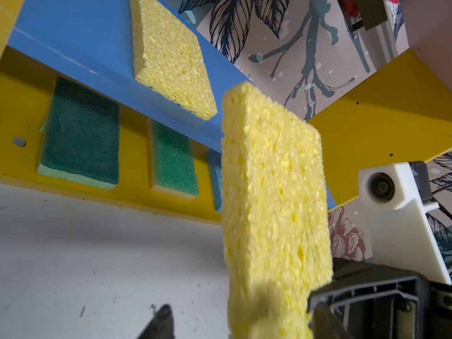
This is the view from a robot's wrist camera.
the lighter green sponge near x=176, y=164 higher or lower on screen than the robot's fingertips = higher
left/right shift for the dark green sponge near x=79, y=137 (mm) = 169 left
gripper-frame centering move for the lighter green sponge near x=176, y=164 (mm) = 94 left, 59 down
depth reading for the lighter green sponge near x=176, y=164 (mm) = 349
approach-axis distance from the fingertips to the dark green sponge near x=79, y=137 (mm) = 181
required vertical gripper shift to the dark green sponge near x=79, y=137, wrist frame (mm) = 4 up
